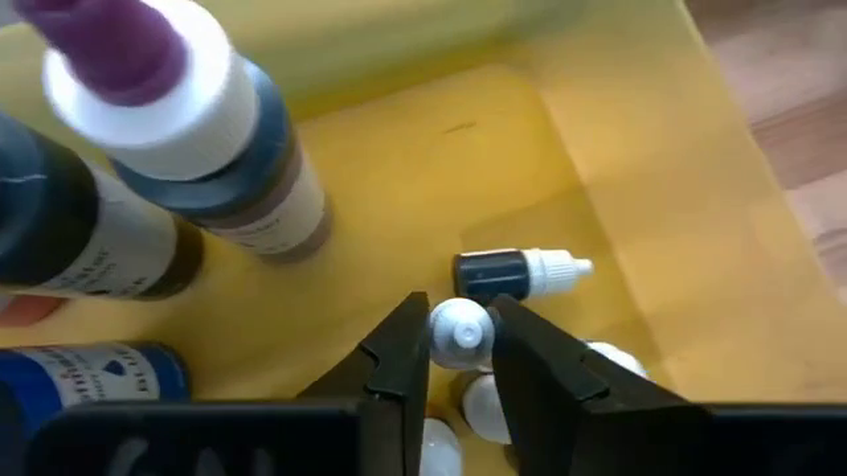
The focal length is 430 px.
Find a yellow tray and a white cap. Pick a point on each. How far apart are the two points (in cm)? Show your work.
Yellow tray: at (519, 123), depth ~ 17.5 cm
White cap: at (459, 319), depth ~ 9.5 cm
Offset across the image ~ 7.2 cm
Depth offset = 17.5 - 9.5 = 8.0 cm
Straight-line distance = sqrt(offset across the image**2 + depth offset**2) = sqrt(7.2**2 + 8.0**2) = 10.8 cm
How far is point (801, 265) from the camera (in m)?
0.173
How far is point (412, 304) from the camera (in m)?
0.097
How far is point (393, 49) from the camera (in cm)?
15.6
